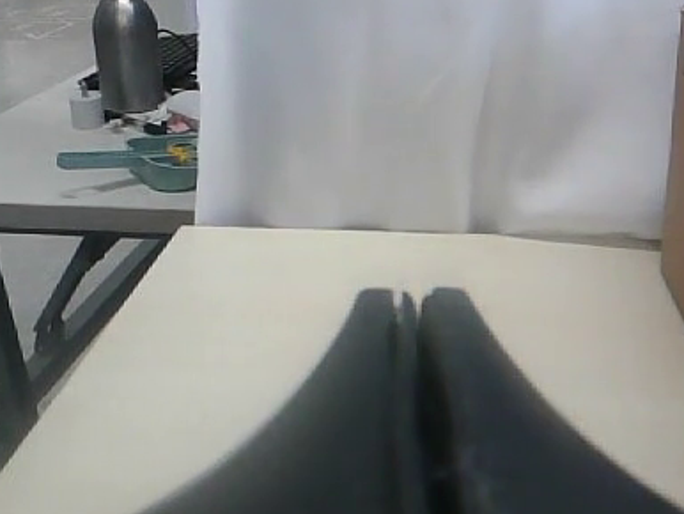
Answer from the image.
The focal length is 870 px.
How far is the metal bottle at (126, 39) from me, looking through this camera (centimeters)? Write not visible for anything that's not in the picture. That's 89.5 cm.
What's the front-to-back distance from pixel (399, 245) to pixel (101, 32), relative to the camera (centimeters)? by 21.0 cm
